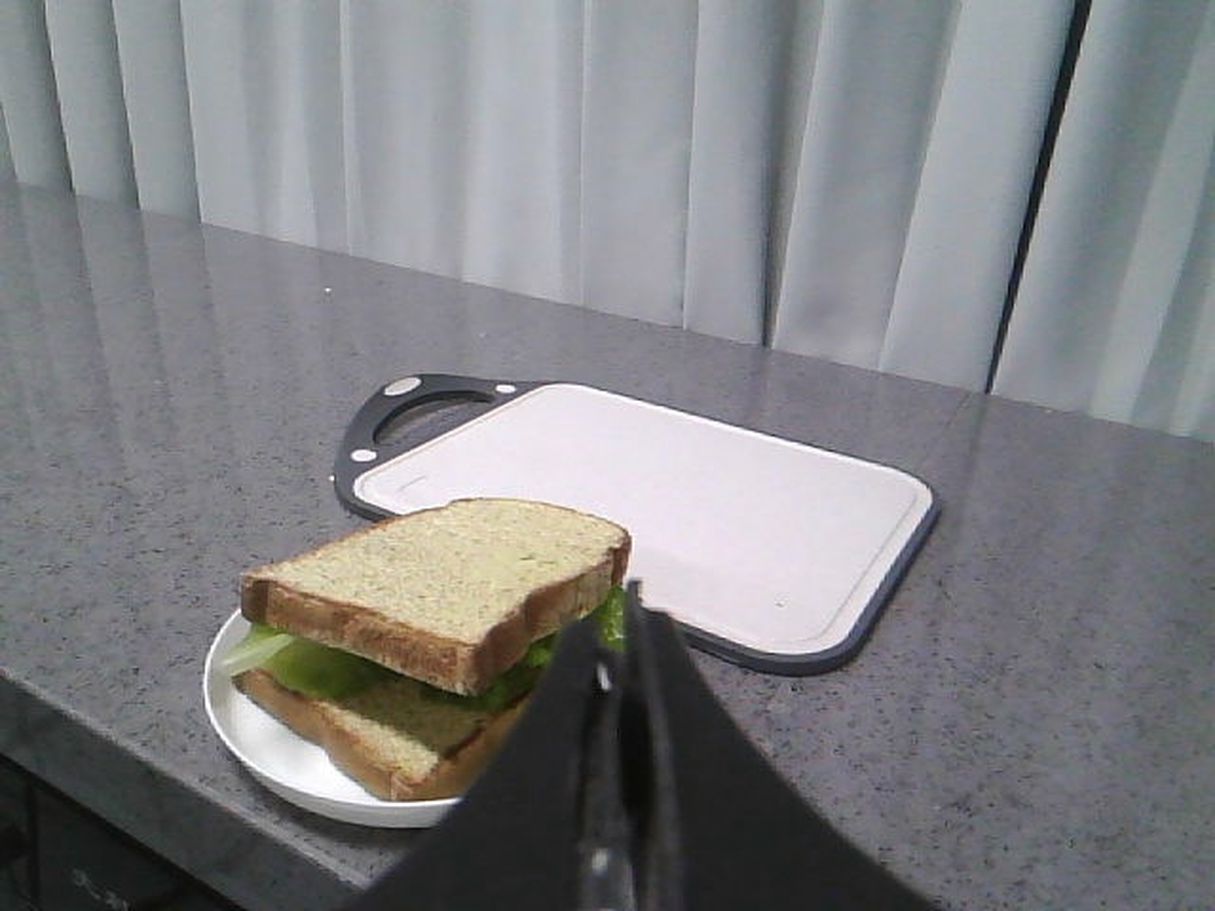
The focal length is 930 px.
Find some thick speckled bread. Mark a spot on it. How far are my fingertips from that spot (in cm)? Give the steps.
Where the fingertips would meet: pixel (626, 690), depth ≈ 11.7 cm
Thick speckled bread: pixel (441, 593), depth ≈ 34.8 cm
Ahead = object depth - fingertip depth = 34.8 - 11.7 = 23.1 cm
Right of the fingertips ≈ -6.3 cm
Down from the fingertips ≈ 2.7 cm
Straight-line distance = sqrt(ahead^2 + right^2 + down^2) = sqrt(23.1^2 + (-6.3)^2 + 2.7^2) = 24.1 cm
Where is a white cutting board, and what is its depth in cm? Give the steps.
Position in the image: (773, 545)
Edges: (401, 454), (892, 586)
Size in the image = sqrt((892 - 401)^2 + (586 - 454)^2) = 508 px
Physical size ≈ 31.1 cm
Depth = focal length * physical size / size in the image = 930 * 31.1 / 508 = 56.9 cm
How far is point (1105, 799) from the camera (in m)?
0.367
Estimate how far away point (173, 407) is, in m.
0.668
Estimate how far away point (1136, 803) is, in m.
0.366
